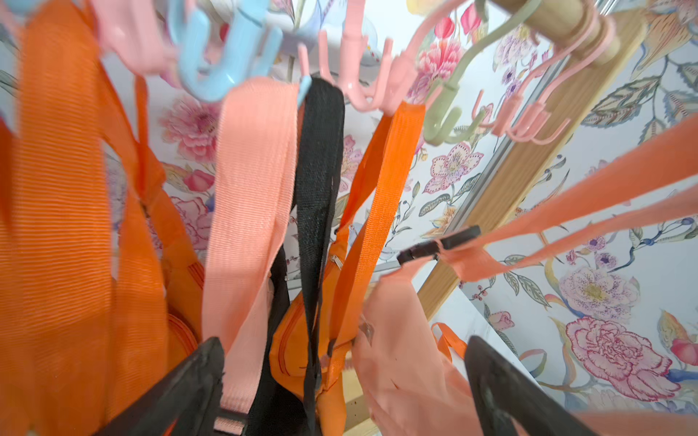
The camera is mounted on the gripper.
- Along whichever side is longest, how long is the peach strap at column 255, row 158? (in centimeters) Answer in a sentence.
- Judging from the image, the peach strap at column 255, row 158 is about 23.4 cm long.
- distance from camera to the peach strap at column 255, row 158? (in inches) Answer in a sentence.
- In this image, the depth of the peach strap at column 255, row 158 is roughly 5.0 in.
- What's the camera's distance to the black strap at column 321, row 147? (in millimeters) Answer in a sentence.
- In this image, the depth of the black strap at column 321, row 147 is roughly 146 mm.
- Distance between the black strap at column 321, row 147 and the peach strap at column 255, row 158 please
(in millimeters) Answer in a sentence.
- From the black strap at column 321, row 147 to the peach strap at column 255, row 158 it is 38 mm.
